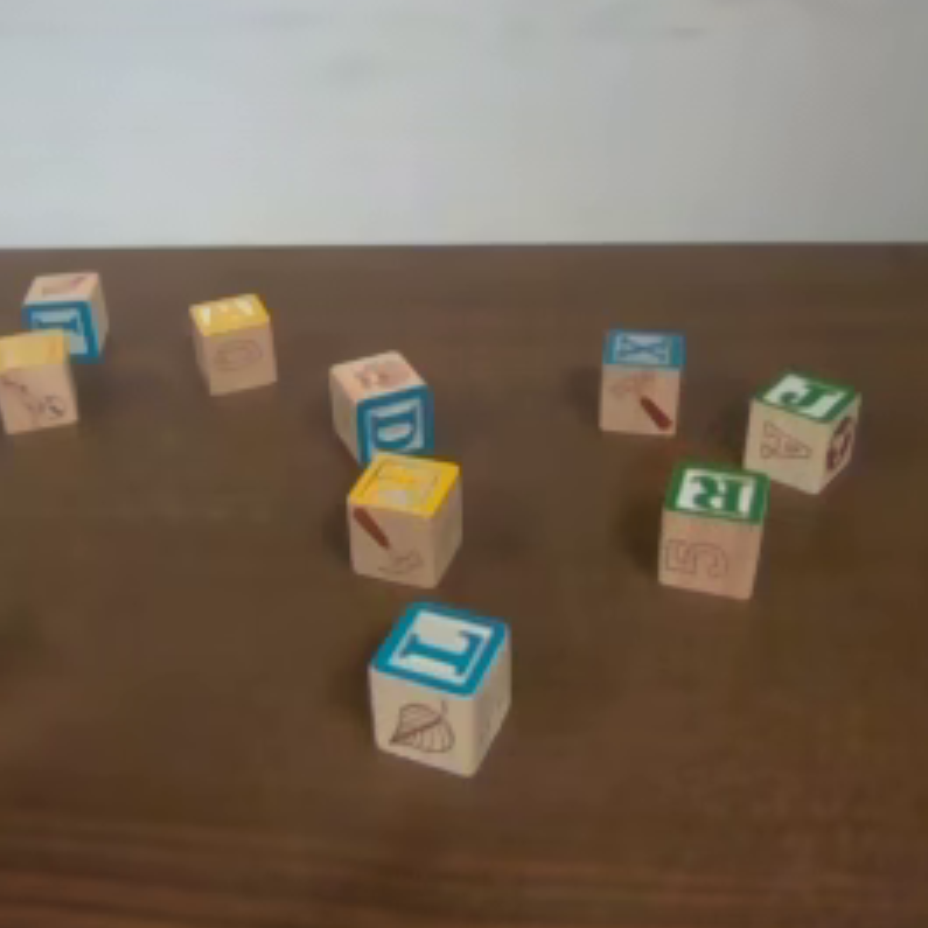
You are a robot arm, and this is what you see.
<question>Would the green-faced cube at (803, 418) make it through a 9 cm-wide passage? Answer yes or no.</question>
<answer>yes</answer>
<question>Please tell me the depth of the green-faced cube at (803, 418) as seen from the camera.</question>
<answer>424 mm</answer>
